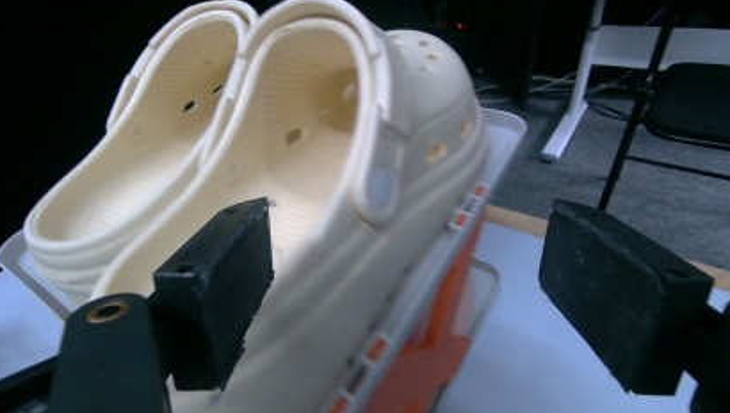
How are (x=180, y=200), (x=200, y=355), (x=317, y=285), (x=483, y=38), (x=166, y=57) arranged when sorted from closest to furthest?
(x=200, y=355), (x=317, y=285), (x=180, y=200), (x=166, y=57), (x=483, y=38)

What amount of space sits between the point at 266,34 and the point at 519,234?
13.22 inches

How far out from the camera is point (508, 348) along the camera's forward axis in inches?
12.63

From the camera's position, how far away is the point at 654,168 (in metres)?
1.386

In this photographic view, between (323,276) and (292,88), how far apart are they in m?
0.113

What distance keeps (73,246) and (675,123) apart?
1.107 meters

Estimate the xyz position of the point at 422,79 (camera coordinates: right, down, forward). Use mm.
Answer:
(29, -63, 191)

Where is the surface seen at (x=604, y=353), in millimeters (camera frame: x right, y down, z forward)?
(49, 30, 78)

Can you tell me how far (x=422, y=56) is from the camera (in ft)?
0.686

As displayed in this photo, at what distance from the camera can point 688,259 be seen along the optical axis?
1.089 m

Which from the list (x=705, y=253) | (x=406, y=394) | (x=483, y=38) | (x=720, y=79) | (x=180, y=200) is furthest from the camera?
(x=483, y=38)

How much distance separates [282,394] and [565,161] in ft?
5.270

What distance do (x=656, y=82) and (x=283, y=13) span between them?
1.135 metres

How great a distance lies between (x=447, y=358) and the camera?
255 millimetres

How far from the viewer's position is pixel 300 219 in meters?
0.201

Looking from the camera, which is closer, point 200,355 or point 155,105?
point 200,355

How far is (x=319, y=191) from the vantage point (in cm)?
21.0

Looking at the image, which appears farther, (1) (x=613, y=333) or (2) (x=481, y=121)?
(2) (x=481, y=121)

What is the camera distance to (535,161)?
152.2 centimetres

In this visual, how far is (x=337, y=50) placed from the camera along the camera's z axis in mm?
187

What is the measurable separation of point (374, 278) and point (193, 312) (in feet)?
0.300

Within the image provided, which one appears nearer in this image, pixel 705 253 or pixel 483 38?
pixel 705 253

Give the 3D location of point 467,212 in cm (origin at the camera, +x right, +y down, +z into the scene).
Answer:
(5.4, 0.3, 20.2)
